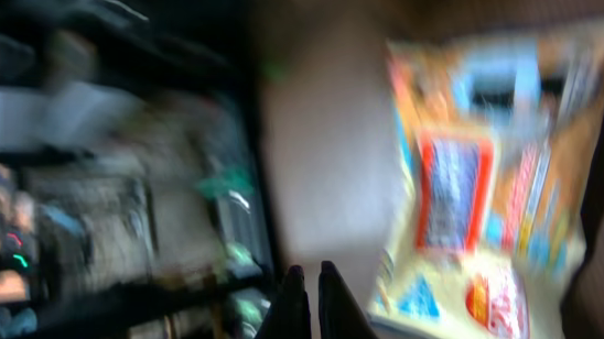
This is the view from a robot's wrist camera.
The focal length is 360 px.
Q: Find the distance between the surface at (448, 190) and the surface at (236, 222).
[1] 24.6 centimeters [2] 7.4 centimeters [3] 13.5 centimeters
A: 1
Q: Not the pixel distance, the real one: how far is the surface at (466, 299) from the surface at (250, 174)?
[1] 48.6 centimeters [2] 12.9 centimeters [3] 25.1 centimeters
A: 3
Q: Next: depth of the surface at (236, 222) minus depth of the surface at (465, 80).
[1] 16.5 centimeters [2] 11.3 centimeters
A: 1
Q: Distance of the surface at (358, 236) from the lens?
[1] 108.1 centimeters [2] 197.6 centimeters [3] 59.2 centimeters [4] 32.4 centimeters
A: 4
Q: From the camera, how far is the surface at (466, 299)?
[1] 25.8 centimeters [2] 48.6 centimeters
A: 1
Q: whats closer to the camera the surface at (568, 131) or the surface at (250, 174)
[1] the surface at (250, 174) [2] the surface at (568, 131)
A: 2
